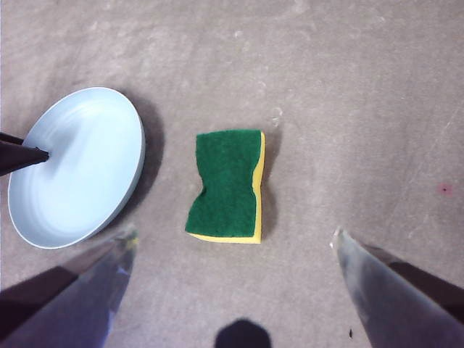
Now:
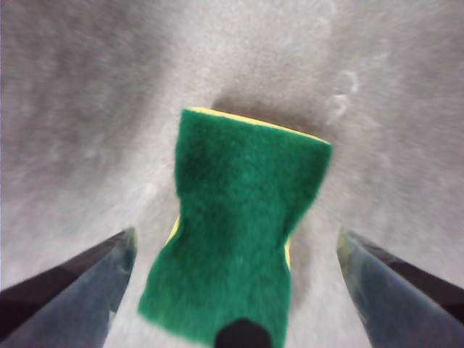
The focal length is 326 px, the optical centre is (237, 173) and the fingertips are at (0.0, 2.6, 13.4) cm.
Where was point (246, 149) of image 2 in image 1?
[222, 140]
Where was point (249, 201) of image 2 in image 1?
[226, 162]
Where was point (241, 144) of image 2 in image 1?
[219, 139]
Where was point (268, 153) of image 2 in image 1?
[232, 139]
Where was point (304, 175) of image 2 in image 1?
[250, 146]
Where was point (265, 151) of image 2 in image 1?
[230, 139]
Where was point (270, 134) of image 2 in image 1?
[231, 132]
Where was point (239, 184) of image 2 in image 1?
[221, 155]
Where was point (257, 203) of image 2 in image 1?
[231, 163]
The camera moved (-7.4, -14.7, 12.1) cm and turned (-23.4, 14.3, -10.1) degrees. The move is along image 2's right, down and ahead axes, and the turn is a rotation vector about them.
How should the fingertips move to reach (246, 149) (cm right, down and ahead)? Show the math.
Same point in image 1: (222, 140)
Lens distortion: small
With the camera's turn undone = (222, 140) rotated by (23.4, -14.3, 10.1) degrees = (149, -25)
Disparity in y = -25 - 149 = -174 px
Pixels from centre = -25 - 173 = -198 px
Depth = (focal length · move down - pixels from centre · move ahead) / disparity = (326 · (-14.7) - (-198) · 12.1) / (-174) = (-4792.2 - (-2395.8)) / (-174) = -2396.4 / (-174) = 13.8 cm
Right of the camera = (x - centre x) · depth / focal length = (246 - 237) · 13.8 / 326 = 0.4 cm
Down from the camera = (y - centre y) · depth / focal length = (149 - 173) · 13.8 / 326 = -1.0 cm
From the fingertips = (right, down, depth) - fingertips = (0.4, -1.0, 13.8) - (0.0, 2.6, 13.4) = (0.4, -3.6, 0.4) cm
Is that point where the fingertips would close? no
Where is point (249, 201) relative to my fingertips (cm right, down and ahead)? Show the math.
Same point in image 1: (226, 162)
Lens distortion: small
With the camera's turn undone = (226, 162) rotated by (23.4, -14.3, 10.1) degrees = (151, 5)
Disparity in y = 5 - 201 = -196 px
Pixels from centre = 5 - 173 = -168 px
Depth = (focal length · move down - pixels from centre · move ahead) / disparity = (326 · (-14.7) - (-168) · 12.1) / (-196) = (-4792.2 - (-2032.8)) / (-196) = -2759.4 / (-196) = 14.1 cm
Right of the camera = (x - centre x) · depth / focal length = (249 - 237) · 14.1 / 326 = 0.5 cm
Down from the camera = (y - centre y) · depth / focal length = (201 - 173) · 14.1 / 326 = 1.2 cm
From the fingertips = (right, down, depth) - fingertips = (0.5, 1.2, 14.1) - (0.0, 2.6, 13.4) = (0.5, -1.4, 0.7) cm
Is that point where the fingertips would close? maybe
